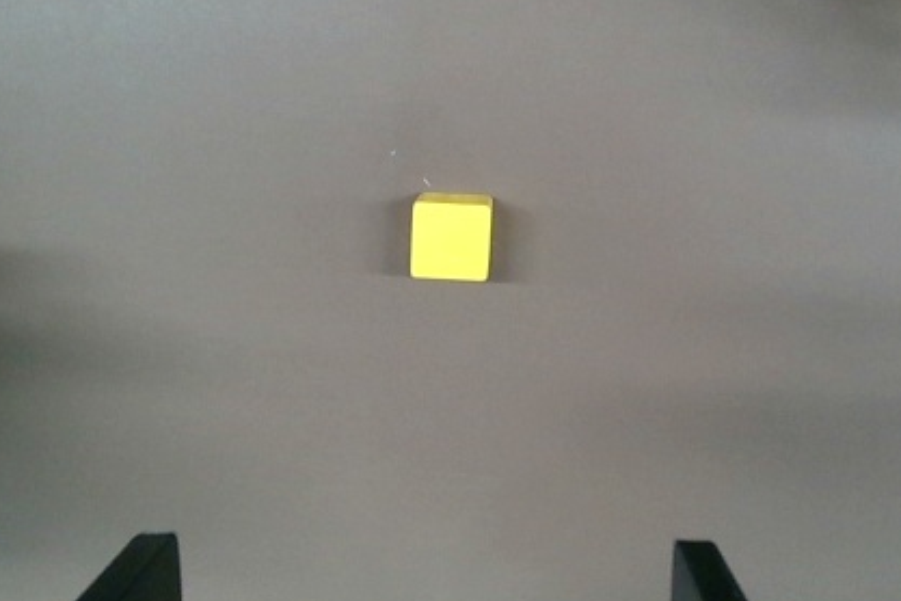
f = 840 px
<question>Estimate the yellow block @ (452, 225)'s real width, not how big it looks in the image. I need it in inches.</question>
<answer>2.0 inches.</answer>
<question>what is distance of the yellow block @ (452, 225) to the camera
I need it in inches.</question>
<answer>20.8 inches.</answer>
